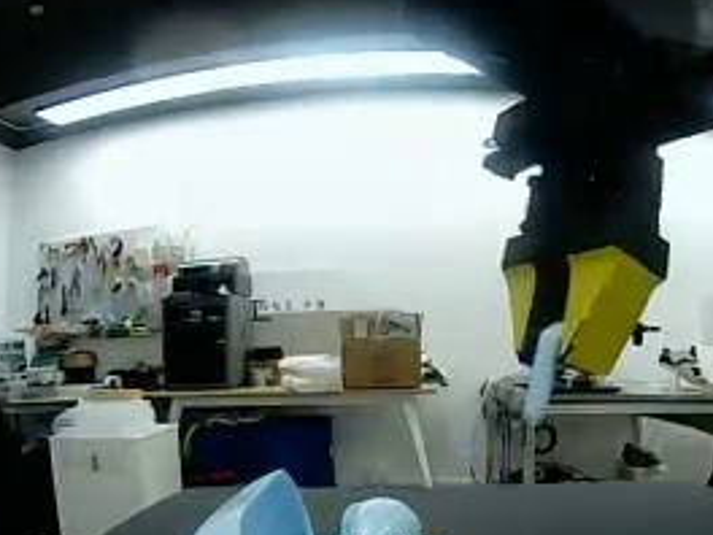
- Give me the range from the camera to the point at column 347, row 376.
A) 1.75 m
B) 2.48 m
- B
- Guess how far the point at column 282, row 312 is from the lens.
A) 3.11 m
B) 1.64 m
- A
- Measure how far the point at column 614, row 449 and the point at column 347, row 376 are from each other.
A) 1.58 m
B) 2.69 m
- A
- Work out how far the point at column 371, row 236 is from the point at column 468, row 268.
A) 0.55 m
B) 0.28 m
C) 1.10 m
- A
- Give me the range from the camera to the point at column 463, row 209.
A) 0.90 m
B) 0.48 m
C) 3.11 m
D) 1.67 m
- C
- Report the depth value at the point at column 371, row 236.
A) 1.45 m
B) 3.15 m
- B
- Work out how far the point at column 468, row 268 is from the camera's viewpoint.
A) 5.20 m
B) 3.04 m
C) 8.90 m
D) 15.21 m
- B
